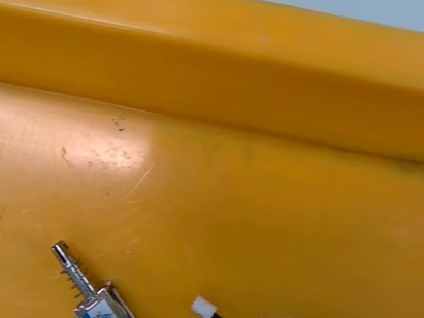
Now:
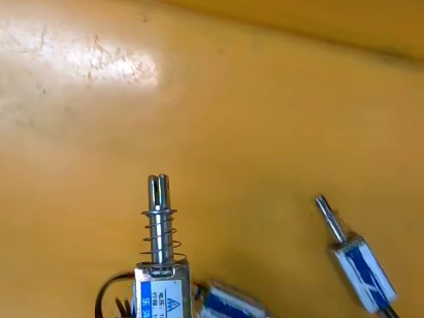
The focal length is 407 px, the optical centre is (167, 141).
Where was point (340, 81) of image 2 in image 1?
[353, 193]
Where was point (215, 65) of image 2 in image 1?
[203, 179]
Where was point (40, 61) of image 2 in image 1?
out of view
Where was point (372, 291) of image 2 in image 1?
out of view
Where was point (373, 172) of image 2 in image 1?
[406, 306]
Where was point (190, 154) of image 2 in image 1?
[177, 289]
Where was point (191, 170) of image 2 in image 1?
[179, 311]
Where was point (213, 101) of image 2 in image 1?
[202, 222]
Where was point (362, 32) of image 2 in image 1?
[375, 139]
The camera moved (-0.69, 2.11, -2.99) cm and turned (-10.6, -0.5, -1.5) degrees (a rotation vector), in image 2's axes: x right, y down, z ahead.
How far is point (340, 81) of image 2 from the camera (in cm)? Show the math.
Match in image 1: (353, 193)
Lens distortion: small
With the camera's turn undone = (353, 193) rotated by (10.6, 0.5, 1.5) degrees = (355, 122)
Parallax in y = 122 − 81 = 41 px
Pixels from centre = 122 − 141 = -19 px
Depth = (focal length × move down − pixels from centre × move ahead) ÷ parallax = (407 × 2.11 − (-19) × (-2.99)) ÷ 41 = (858.77 − 56.81) ÷ 41 = 801.96 ÷ 41 = 19.6 cm
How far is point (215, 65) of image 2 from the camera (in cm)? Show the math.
Match in image 1: (203, 179)
Lens distortion: small
With the camera's turn undone = (203, 179) rotated by (10.6, 0.5, 1.5) degrees = (207, 104)
Parallax in y = 104 − 65 = 39 px
Pixels from centre = 104 − 141 = -37 px
Depth = (focal length × move down − pixels from centre × move ahead) ÷ parallax = (407 × 2.11 − (-37) × (-2.99)) ÷ 39 = (858.77 − 110.63) ÷ 39 = 748.14 ÷ 39 = 19.2 cm
